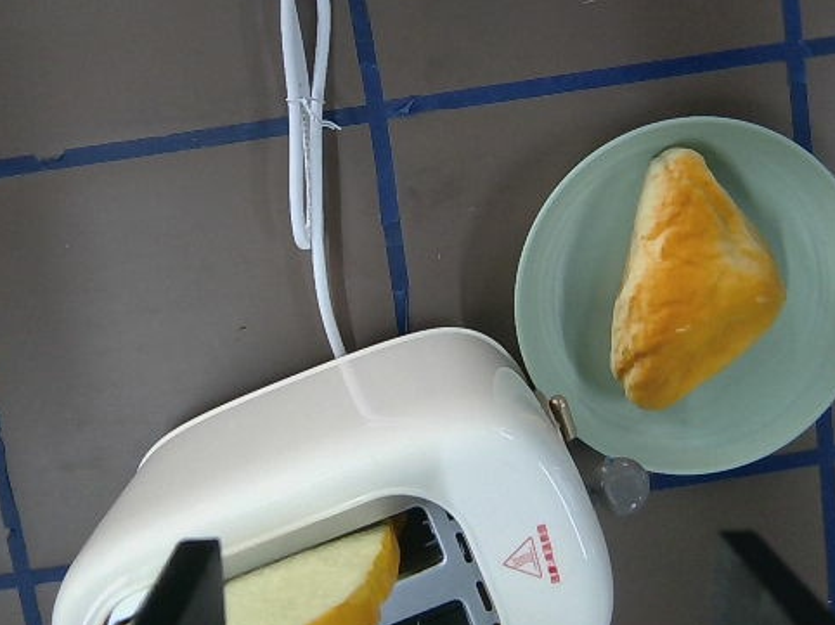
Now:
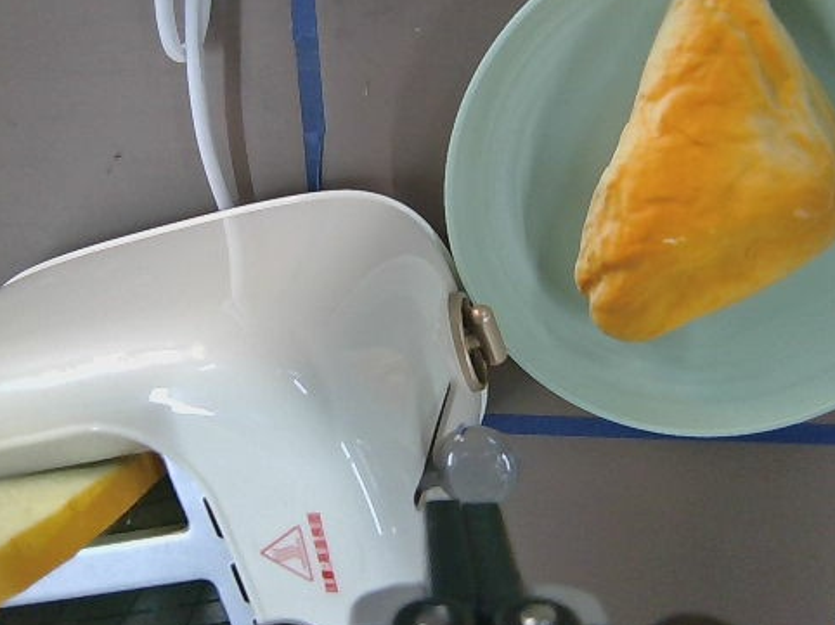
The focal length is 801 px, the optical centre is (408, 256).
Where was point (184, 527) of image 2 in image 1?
[441, 559]
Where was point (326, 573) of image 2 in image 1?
[551, 569]
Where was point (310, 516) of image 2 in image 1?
[539, 527]
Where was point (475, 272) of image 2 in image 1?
[540, 375]
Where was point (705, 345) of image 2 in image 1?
[702, 406]
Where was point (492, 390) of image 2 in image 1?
hidden
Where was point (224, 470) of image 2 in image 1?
[476, 506]
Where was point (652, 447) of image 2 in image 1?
[675, 494]
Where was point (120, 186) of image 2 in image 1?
[245, 350]
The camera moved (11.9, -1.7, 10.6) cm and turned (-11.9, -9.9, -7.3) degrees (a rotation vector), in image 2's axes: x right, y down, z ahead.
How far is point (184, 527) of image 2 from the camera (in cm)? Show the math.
Same point in image 1: (441, 559)
Lens distortion: small
Corrected for the turn = (441, 559) rotated by (11.9, 9.9, 7.3) degrees = (549, 394)
Parallax in x = 549 - 184 = 365 px
Pixels from centre = 549 - 408 = 141 px
Depth = (focal length * move right - pixels from centre * move ahead) / parallax = (801 * 11.9 - 141 * 10.6) / 365 = (9531.9 - 1494.6) / 365 = 8037.3 / 365 = 22.0 cm
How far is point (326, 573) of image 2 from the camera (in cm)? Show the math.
Same point in image 1: (551, 569)
Lens distortion: small
Corrected for the turn = (551, 569) rotated by (11.9, 9.9, 7.3) degrees = (656, 422)
Parallax in x = 656 - 326 = 330 px
Pixels from centre = 656 - 408 = 248 px
Depth = (focal length * move right - pixels from centre * move ahead) / parallax = (801 * 11.9 - 248 * 10.6) / 330 = (9531.9 - 2628.8) / 330 = 6903.1 / 330 = 20.9 cm
